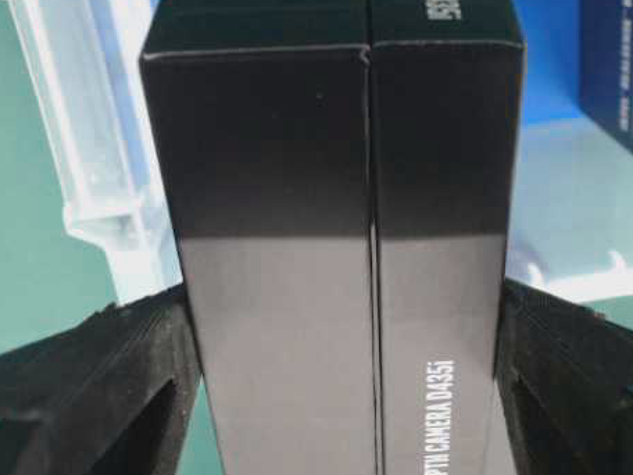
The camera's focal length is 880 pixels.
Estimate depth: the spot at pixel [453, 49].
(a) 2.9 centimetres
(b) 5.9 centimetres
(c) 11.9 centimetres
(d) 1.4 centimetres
c
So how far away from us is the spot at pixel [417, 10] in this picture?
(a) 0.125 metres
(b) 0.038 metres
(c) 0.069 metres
a
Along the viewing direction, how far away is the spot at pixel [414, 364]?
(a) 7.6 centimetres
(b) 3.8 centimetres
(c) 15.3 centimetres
c
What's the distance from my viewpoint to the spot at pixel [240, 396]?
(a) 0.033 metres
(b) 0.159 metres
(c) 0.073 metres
b
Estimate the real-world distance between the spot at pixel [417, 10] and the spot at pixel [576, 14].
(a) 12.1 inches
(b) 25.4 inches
a
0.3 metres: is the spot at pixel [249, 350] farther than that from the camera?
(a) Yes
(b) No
b
